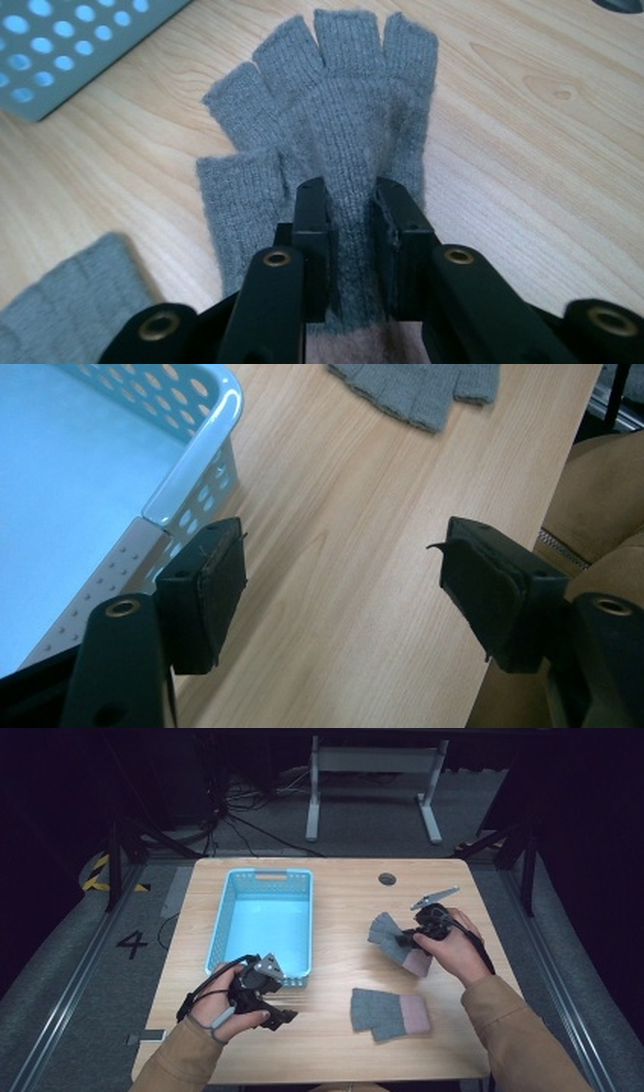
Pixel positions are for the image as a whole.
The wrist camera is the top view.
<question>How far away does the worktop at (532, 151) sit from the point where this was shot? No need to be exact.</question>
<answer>19 cm</answer>
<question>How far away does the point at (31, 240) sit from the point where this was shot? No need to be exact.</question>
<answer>19 cm</answer>
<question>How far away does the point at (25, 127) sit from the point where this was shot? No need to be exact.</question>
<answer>22 cm</answer>
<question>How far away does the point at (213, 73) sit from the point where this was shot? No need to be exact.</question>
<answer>22 cm</answer>
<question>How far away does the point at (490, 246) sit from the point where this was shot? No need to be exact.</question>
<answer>17 cm</answer>
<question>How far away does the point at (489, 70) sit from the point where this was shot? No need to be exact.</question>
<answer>21 cm</answer>
